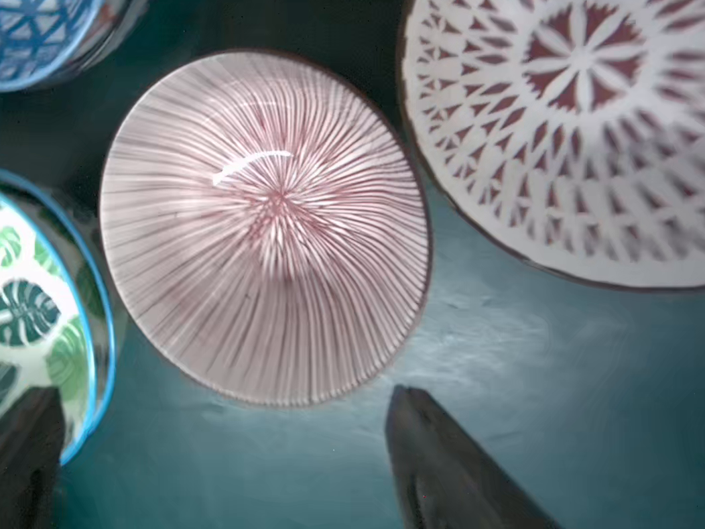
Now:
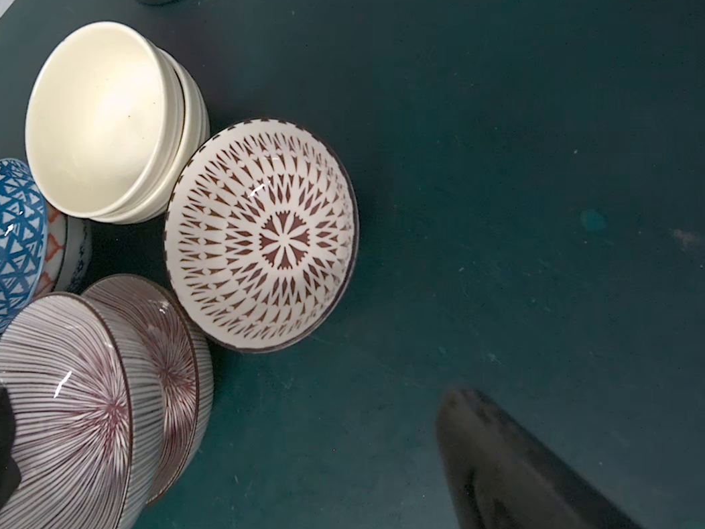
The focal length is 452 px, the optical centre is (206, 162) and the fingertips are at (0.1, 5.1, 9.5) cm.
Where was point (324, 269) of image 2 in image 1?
[663, 139]
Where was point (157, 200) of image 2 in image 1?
out of view
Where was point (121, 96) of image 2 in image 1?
out of view
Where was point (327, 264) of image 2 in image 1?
[674, 134]
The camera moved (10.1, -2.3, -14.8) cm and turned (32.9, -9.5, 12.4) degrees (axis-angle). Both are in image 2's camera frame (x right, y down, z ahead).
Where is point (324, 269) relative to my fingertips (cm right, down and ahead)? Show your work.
Same point in image 1: (663, 139)
Lens distortion: small
Without the rotation = (663, 139) rotated by (-32.9, 9.5, -12.4) degrees = (909, 297)
Shift in x = 909 - 324 = 585 px
Pixels from centre = 909 - 206 = 703 px
Depth = (focal length · move right - pixels from centre · move ahead) / shift = (452 · 10.1 - 703 · (-14.8)) / 585 = (4565.2 - (-10404.4)) / 585 = 14969.6 / 585 = 25.6 cm
Right of the camera ≈ 6.7 cm
Down from the camera ≈ 5.7 cm
Offset = (right, down, depth) - fingertips = (6.7, 5.7, 25.6) - (0.1, 5.1, 9.5) = (6.6, 0.6, 16.1) cm
Between the fingers? no
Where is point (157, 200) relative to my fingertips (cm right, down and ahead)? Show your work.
Same point in image 1: out of view, so can't triangulate
Estimated depth ≈ 28.7 cm
Right of the camera ≈ -3.1 cm
Down from the camera ≈ 2.2 cm
Offset = (right, down, depth) - fingertips = (-3.1, 2.2, 28.7) - (0.1, 5.1, 9.5) = (-3.2, -2.9, 19.2) cm
Between the fingers? no
